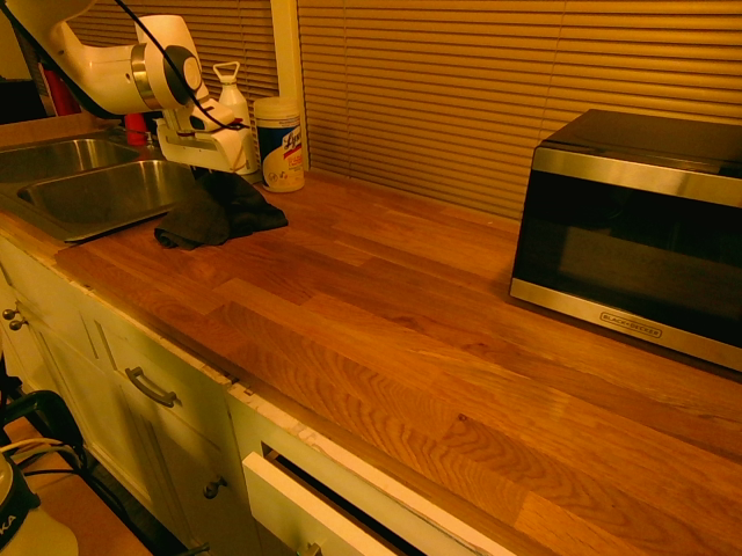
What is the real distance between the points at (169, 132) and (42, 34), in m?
0.311
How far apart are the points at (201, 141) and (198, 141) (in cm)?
0.7
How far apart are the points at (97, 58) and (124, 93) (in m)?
0.057
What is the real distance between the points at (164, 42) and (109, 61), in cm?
8.2
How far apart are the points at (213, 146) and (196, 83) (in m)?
0.117
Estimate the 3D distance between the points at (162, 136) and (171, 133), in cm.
2.9
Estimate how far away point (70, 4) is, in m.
0.492
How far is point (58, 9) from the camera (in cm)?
49.9
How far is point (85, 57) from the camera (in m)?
0.652
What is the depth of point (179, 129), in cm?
80.0
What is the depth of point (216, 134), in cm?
78.3
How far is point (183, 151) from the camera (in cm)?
86.8
